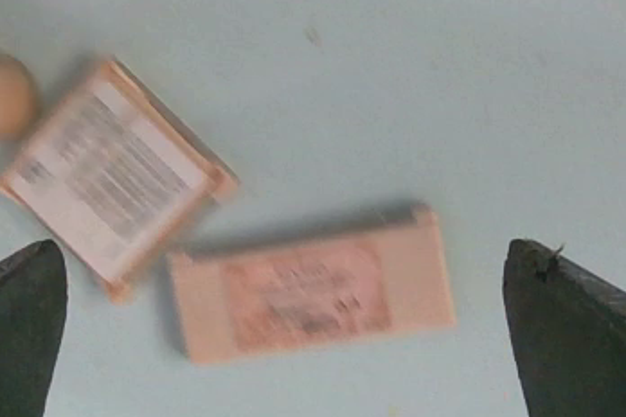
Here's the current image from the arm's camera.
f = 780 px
Input: Bucketing x into two bins where bin 0 is the left half, which does the square labelled palette @ (x=110, y=175) fall in, column 0 or column 1?
Output: column 0
Input: Suppose the beige rectangular palette @ (x=312, y=284) stays put and the square labelled palette @ (x=110, y=175) is blown away from it. Would the square labelled palette @ (x=110, y=175) drift to the right in the photo?
Output: no
